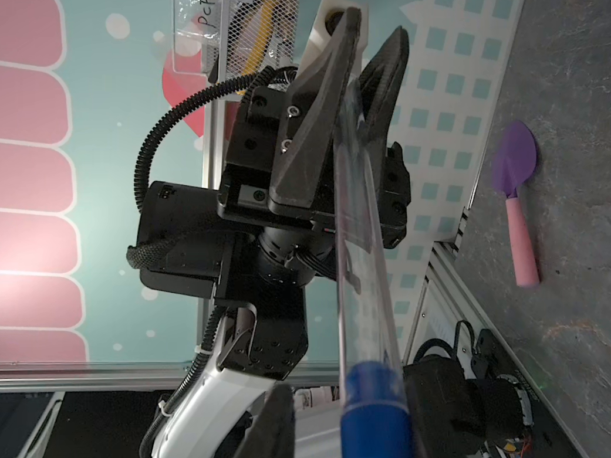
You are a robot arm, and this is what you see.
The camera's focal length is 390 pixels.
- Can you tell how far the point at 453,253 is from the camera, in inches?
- That's 27.7 in.
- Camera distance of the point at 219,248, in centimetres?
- About 27.2 cm from the camera.
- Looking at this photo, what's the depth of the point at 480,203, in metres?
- Somewhere near 0.593 m.
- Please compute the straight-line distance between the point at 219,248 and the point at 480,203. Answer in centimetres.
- roughly 46.4 cm
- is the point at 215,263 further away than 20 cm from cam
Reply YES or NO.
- YES.
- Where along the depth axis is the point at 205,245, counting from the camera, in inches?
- The point at 205,245 sits about 10.6 in away.
